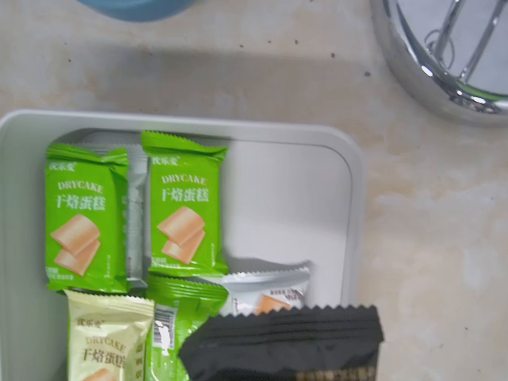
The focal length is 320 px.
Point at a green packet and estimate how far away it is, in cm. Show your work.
Position in the image: (183, 162)
Edges: (150, 204), (219, 203)
Apparent size = sqrt((219 - 150)**2 + (204 - 203)**2) = 69 px
Physical size ~ 4.2 cm
Depth = focal length * physical size / apparent size = 320 * 4.2 / 69 = 19.5 cm
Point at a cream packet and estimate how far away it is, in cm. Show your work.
Position in the image: (110, 321)
Edges: (67, 363), (143, 368)
Apparent size = sqrt((143 - 67)**2 + (368 - 363)**2) = 76 px
Physical size ~ 4.7 cm
Depth = focal length * physical size / apparent size = 320 * 4.7 / 76 = 19.8 cm
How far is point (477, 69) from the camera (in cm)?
17.0
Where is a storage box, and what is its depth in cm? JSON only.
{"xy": [293, 170], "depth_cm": 20.4}
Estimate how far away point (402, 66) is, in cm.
18.5
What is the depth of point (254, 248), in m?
0.212
